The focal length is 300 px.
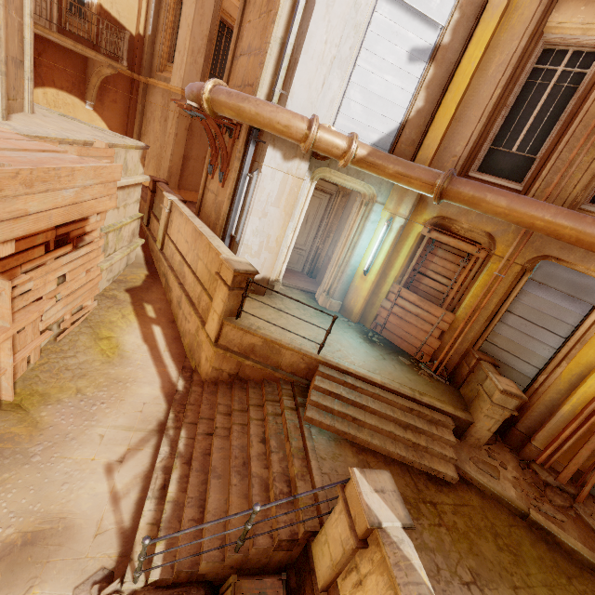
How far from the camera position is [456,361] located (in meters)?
7.34

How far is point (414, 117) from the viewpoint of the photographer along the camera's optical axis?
6941 mm

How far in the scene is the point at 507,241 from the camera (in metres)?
6.45

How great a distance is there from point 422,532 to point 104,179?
661 cm

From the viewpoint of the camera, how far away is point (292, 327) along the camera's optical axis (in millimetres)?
7086

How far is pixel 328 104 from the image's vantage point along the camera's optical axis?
21.5ft

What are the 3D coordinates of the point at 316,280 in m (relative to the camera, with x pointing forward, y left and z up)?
(10.77, -0.69, 0.62)

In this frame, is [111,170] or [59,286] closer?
[111,170]

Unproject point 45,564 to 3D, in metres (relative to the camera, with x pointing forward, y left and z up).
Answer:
(3.97, 3.37, -3.57)

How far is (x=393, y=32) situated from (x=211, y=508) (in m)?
9.41

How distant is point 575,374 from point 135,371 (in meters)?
9.52

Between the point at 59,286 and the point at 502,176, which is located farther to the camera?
the point at 502,176

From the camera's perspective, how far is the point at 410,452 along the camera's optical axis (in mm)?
5523

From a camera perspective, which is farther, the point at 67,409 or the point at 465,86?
the point at 465,86

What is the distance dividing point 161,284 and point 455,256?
895 centimetres

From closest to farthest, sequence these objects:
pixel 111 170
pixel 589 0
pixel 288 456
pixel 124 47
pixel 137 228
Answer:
pixel 111 170
pixel 288 456
pixel 589 0
pixel 137 228
pixel 124 47

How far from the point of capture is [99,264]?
7.93 meters

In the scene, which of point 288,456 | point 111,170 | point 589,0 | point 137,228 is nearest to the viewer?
point 111,170

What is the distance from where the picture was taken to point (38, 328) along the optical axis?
19.7 feet

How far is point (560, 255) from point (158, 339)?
952cm

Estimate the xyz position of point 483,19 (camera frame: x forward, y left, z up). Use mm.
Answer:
(6195, -3882, 5779)

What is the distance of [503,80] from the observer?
6266 millimetres

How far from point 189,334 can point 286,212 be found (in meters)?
4.13
